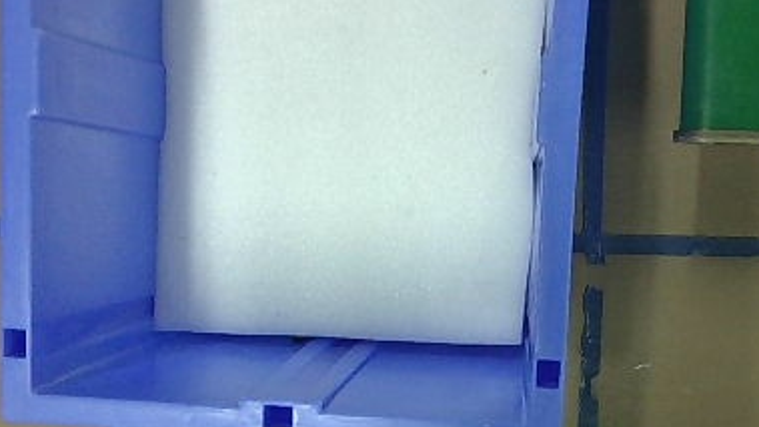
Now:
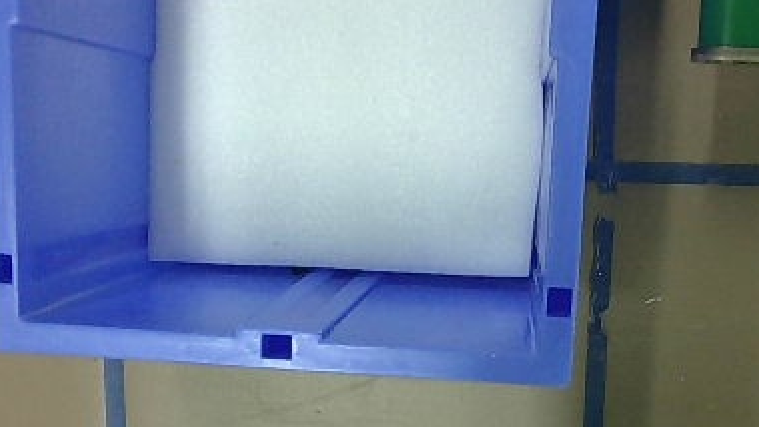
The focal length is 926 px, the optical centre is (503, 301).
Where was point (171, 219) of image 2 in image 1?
[176, 291]
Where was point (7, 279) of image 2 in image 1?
[20, 354]
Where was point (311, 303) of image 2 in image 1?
[310, 374]
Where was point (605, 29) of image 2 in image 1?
[593, 108]
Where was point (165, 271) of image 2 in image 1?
[169, 341]
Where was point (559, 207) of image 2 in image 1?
[548, 283]
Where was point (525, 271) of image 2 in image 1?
[517, 340]
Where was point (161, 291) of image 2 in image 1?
[165, 362]
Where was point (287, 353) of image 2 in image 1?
[287, 424]
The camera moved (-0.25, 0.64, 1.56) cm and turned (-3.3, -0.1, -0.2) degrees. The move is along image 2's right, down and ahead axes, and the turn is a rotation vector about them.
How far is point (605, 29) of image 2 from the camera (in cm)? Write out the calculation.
Match in image 1: (593, 108)
Lens distortion: small
With the camera's turn undone = (593, 108) rotated by (3.3, 0.1, 0.2) degrees = (597, 52)
Disparity in y = 52 − 29 = 23 px
Pixels from centre = 52 − 301 = -249 px
Depth = (focal length × move down − pixels from centre × move ahead) / disparity = (926 × 0.64 − (-249) × 1.56) / 23 = (592.64 − (-388.44)) / 23 = 981.08 / 23 = 42.7 cm
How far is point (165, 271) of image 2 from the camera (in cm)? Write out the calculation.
Match in image 1: (169, 341)
Lens distortion: small
With the camera's turn undone = (169, 341) rotated by (3.3, 0.1, 0.2) degrees = (171, 286)
Disparity in y = 286 − 271 = 15 px
Pixels from centre = 286 − 301 = -15 px
Depth = (focal length × move down − pixels from centre × move ahead) / disparity = (926 × 0.64 − (-15) × 1.56) / 15 = (592.64 − (-23.4)) / 15 = 616.04 / 15 = 41.1 cm
